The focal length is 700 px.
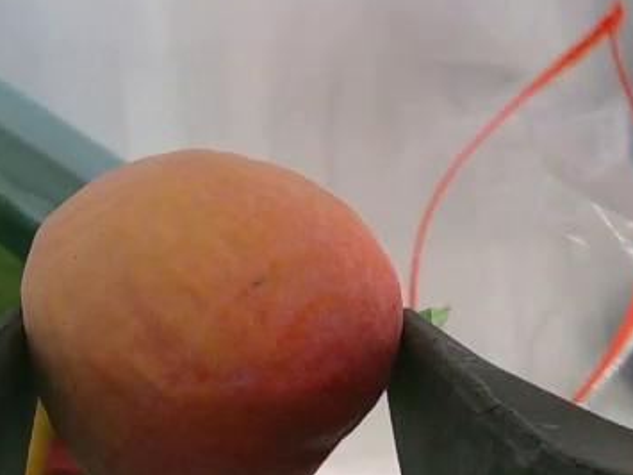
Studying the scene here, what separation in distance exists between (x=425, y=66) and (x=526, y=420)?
0.34 metres

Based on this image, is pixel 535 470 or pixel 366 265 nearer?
pixel 535 470

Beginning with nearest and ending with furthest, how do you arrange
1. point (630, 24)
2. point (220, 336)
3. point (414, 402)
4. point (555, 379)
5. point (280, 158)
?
point (220, 336)
point (414, 402)
point (280, 158)
point (555, 379)
point (630, 24)

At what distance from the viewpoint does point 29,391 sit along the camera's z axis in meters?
0.12

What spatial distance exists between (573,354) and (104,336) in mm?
357

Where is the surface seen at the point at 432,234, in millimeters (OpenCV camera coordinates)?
(62, -1, 393)

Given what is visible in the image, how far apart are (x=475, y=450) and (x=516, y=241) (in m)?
0.33

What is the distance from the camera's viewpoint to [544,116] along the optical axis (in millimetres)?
426

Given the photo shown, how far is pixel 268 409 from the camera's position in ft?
0.36

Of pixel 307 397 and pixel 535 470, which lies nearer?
pixel 535 470

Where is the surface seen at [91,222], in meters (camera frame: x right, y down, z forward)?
(-0.039, -0.003, 0.116)

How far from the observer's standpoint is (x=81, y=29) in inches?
13.41

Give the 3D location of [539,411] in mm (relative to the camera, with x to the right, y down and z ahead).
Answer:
(29, 23, 94)

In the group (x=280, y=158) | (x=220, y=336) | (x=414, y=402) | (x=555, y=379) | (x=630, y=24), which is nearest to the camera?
(x=220, y=336)

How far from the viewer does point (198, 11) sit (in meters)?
0.36

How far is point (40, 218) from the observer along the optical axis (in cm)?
28.2

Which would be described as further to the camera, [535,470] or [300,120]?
[300,120]

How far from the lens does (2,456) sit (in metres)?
0.11

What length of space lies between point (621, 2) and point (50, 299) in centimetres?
44.2

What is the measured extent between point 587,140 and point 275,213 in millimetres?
360

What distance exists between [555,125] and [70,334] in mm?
373

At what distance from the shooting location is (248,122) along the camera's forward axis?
1.198ft

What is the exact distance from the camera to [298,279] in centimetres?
11.4
